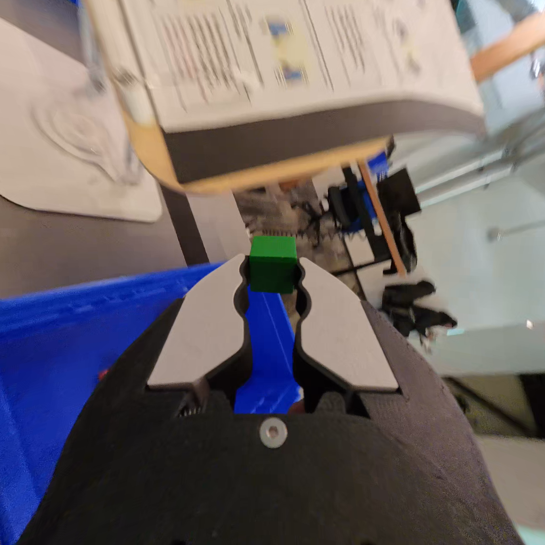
Calculate the distance from the point at (79, 301) to the point at (241, 152). (Unit: cm) No need to be exact. Just the number.
=> 17
How far into the scene is the point at (241, 152), counting from the camera, in cm? No need to be exact. Just the number.
=> 18
Straight-line distance, the point at (3, 527) to the point at (219, 56), in cm? No need to be exact. Just the number.
=> 35
Tell me whether the point at (309, 66) is closer to the camera than the point at (447, 273).
=> Yep.
i need the depth for the point at (214, 126)
(Unit: cm) No need to be exact. Just the number.
=> 18
